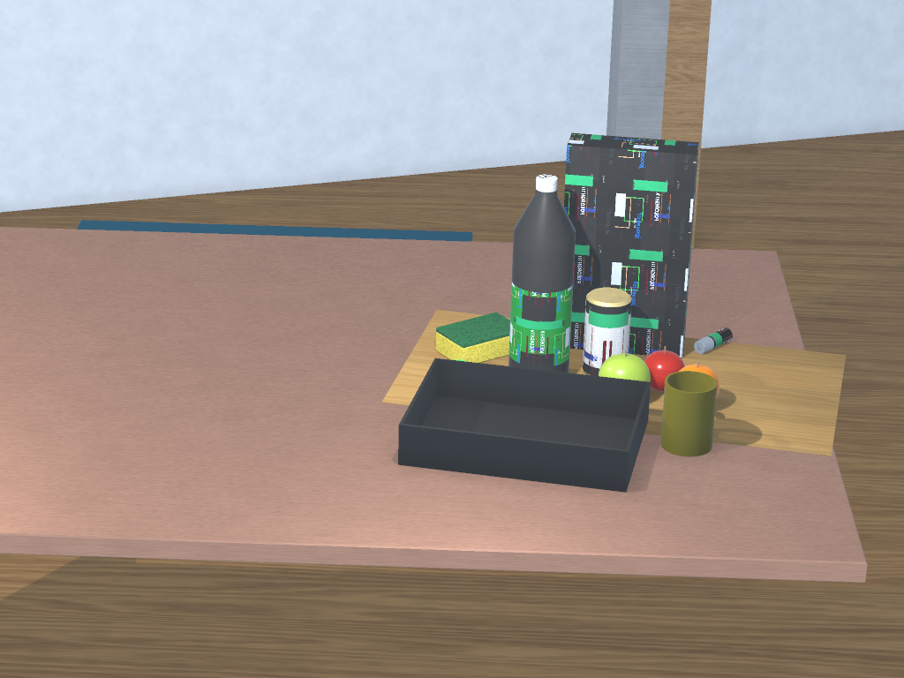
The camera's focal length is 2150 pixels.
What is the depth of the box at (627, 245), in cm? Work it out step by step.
Real size ≈ 16.8 cm
Opposite edges: (576, 241), (690, 250)
Apparent size = √((690 − 576)² + (250 − 241)²) = 114 px
Distance = focal length × real size ÷ apparent size = 2150 × 16.8 ÷ 114 = 316.8 cm
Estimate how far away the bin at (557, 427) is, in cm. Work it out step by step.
Real size ≈ 32.0 cm
Opposite edges: (406, 411), (642, 437)
Apparent size = √((642 − 406)² + (437 − 411)²) = 237 px
Distance = focal length × real size ÷ apparent size = 2150 × 32.0 ÷ 237 = 290.3 cm
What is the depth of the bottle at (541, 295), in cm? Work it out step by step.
Real size ≈ 28.4 cm
Opposite edges: (539, 369), (546, 175)
Apparent size = √((546 − 539)² + (369 − 175)²) = 194 px
Distance = focal length × real size ÷ apparent size = 2150 × 28.4 ÷ 194 = 314.7 cm
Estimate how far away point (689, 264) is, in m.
3.17
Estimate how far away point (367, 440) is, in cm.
294.6
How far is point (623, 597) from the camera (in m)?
4.14
